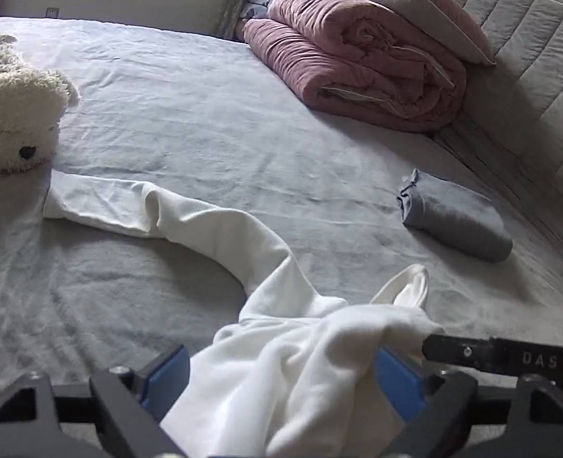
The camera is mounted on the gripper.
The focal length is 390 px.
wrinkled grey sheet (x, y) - column 183, row 122
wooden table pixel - no wooden table visible
